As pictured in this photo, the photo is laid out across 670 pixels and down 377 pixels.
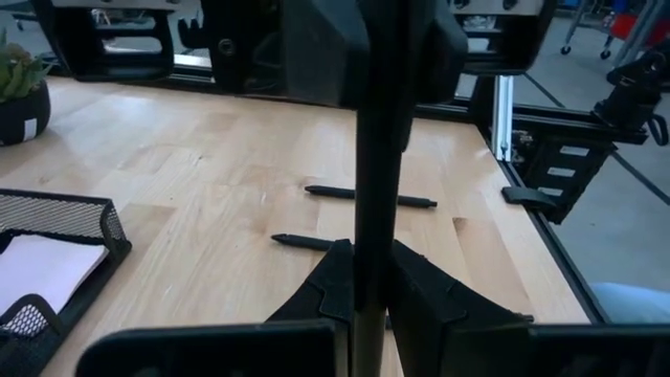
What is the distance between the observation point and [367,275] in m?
0.09

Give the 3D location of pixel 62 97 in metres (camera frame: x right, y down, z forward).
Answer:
(-0.407, -0.139, 0.495)

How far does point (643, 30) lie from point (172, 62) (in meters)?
4.52

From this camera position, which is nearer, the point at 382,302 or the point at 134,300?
the point at 382,302

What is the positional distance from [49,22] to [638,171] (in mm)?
2947

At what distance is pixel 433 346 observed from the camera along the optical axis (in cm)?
6.3

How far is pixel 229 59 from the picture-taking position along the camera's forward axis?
0.363 ft

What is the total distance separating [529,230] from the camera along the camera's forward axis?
35.5 centimetres

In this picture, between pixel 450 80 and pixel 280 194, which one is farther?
pixel 280 194

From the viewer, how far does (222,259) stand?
0.29m

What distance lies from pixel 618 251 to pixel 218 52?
2034 mm

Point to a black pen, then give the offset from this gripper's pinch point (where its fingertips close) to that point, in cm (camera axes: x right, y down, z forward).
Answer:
(341,193), offset (-0.6, -1.8, 25.8)

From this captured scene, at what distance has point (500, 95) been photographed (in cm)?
49.0

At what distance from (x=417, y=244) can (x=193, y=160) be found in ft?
0.89

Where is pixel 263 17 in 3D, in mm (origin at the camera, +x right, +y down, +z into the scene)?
(-23, -55, 105)

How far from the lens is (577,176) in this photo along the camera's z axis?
0.58m

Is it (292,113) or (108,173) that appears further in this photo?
(292,113)

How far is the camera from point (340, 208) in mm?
354
